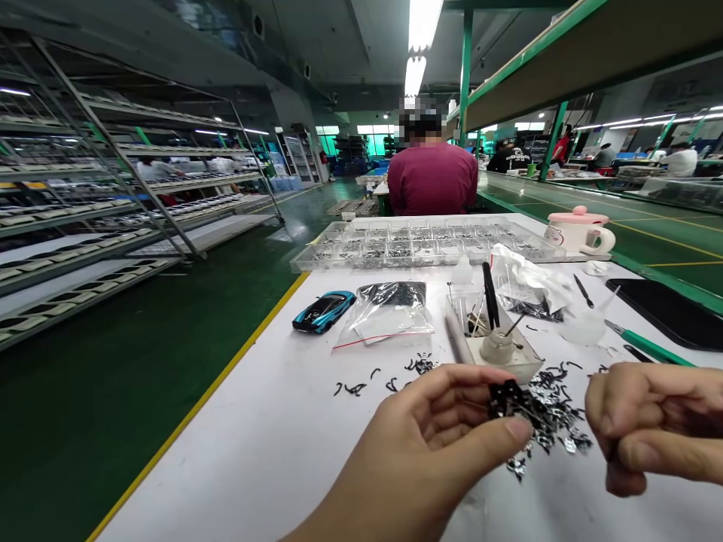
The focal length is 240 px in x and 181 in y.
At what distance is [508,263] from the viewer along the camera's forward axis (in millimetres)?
296

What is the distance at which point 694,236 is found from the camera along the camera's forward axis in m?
0.459

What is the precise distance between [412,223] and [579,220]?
39.8 centimetres

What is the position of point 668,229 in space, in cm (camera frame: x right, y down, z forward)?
(88.8, -16.2, 51.4)

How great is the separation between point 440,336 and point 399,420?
172 millimetres

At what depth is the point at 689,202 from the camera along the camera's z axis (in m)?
0.669

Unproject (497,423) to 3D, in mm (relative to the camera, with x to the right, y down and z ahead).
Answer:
(65, 98, 104)

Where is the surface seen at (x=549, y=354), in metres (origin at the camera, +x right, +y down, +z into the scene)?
(0.204, 0.122, 0.223)

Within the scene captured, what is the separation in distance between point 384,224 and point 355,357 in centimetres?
51.3

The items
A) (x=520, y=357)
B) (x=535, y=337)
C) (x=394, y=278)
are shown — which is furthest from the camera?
(x=394, y=278)

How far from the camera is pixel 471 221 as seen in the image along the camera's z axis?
0.632 m

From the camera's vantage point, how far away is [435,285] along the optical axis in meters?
0.379

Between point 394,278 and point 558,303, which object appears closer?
point 558,303

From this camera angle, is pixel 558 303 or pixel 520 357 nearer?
pixel 520 357

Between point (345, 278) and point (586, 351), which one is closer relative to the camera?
point (586, 351)

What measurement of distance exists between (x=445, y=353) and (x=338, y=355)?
11.9 cm

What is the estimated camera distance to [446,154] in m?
0.965

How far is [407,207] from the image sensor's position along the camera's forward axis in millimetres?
1149

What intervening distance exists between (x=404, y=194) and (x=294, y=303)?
36.62 inches

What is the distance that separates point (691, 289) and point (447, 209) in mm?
908

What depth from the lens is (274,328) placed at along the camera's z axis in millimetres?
339

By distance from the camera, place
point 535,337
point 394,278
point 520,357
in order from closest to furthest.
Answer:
1. point 520,357
2. point 535,337
3. point 394,278

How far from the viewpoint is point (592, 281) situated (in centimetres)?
33.1
